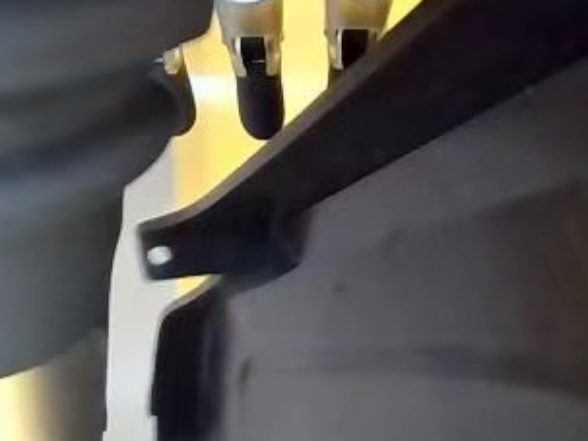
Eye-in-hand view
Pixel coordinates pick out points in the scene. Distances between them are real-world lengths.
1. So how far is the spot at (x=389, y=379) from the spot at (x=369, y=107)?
60 mm
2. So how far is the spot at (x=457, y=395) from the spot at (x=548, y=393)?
19 mm
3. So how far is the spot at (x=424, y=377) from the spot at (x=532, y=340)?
26 mm
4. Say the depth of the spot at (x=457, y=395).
119 mm
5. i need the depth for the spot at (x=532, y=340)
108 mm
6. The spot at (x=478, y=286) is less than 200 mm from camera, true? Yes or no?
Yes
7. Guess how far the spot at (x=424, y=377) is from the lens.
125 mm
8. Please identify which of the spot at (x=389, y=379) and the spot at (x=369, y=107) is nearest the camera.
The spot at (x=369, y=107)
